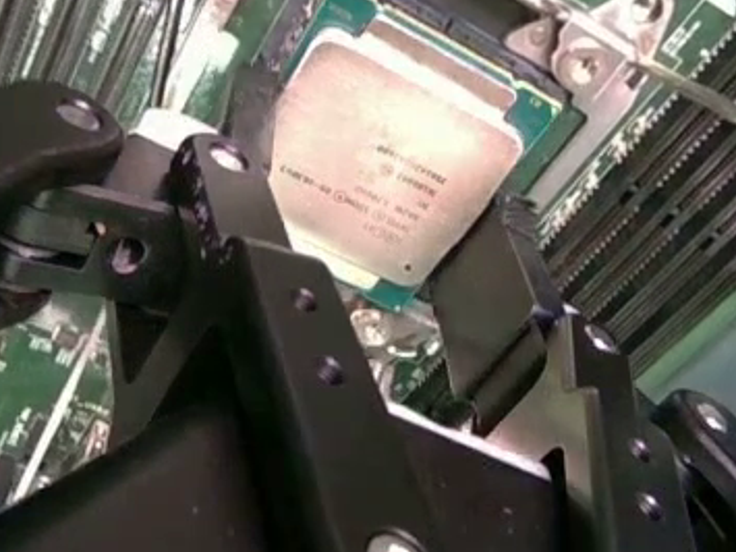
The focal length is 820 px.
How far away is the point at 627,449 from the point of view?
99 mm

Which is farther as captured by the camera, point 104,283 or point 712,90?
point 712,90

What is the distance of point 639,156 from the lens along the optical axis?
0.16m

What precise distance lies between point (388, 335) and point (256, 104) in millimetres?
65

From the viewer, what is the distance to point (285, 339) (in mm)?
80

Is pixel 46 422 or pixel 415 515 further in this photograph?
pixel 46 422

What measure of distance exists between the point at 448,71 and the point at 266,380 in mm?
81

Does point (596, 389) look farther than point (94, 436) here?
No

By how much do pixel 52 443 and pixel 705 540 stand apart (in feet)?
0.52

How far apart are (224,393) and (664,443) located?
0.06m

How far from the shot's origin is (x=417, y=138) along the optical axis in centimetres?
14.0

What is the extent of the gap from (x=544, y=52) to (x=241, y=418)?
0.306 ft

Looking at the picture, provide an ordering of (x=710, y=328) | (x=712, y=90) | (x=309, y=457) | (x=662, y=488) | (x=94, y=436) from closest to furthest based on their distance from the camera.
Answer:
(x=309, y=457)
(x=662, y=488)
(x=712, y=90)
(x=710, y=328)
(x=94, y=436)

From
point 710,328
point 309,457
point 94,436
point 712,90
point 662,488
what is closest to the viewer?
point 309,457

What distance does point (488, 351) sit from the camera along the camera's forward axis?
0.448 ft

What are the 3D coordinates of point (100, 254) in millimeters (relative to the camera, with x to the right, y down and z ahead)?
(-34, -3, 103)

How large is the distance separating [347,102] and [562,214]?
53mm

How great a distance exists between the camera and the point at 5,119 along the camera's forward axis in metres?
0.09

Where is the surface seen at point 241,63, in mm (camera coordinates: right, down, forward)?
(-22, -38, 143)

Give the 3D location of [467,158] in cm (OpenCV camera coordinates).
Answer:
(1.7, -2.0, 14.2)

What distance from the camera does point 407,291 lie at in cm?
16.2

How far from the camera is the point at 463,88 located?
0.14 m

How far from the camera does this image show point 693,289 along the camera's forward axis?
174 millimetres
